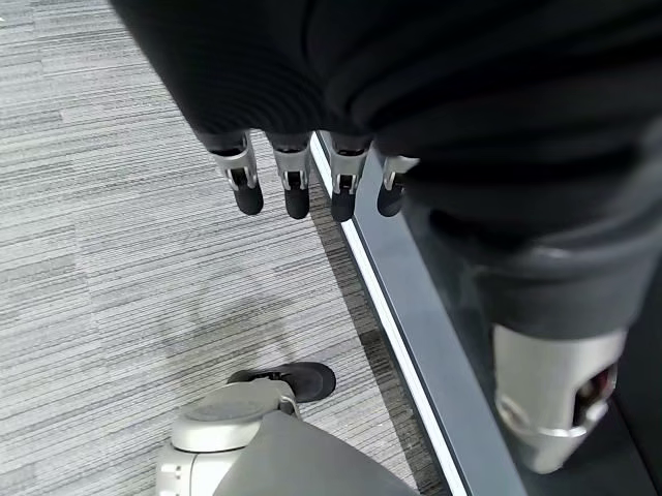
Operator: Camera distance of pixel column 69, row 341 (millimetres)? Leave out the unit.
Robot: 551
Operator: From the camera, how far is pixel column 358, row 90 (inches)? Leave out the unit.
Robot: 2.4
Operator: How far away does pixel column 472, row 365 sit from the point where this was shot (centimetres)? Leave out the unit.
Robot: 51.5
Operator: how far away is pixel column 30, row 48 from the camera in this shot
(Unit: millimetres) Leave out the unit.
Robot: 686
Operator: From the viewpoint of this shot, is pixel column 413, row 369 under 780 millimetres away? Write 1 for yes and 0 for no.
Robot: 1
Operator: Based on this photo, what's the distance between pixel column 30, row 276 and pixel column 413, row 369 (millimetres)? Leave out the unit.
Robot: 674
